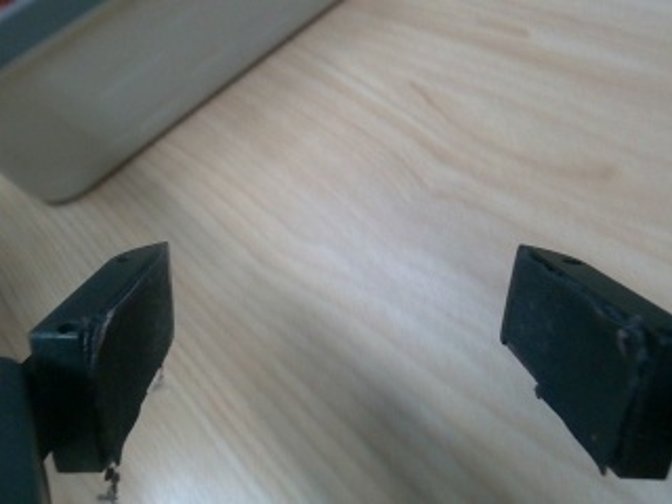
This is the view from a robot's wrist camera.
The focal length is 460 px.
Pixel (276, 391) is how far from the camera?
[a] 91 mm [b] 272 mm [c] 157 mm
c
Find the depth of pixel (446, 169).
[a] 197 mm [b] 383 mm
a
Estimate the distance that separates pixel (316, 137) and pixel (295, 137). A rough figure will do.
11 mm
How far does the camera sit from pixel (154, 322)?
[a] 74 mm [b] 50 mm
a
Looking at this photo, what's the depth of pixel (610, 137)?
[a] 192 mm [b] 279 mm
a
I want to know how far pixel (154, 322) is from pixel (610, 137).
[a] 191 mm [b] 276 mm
a
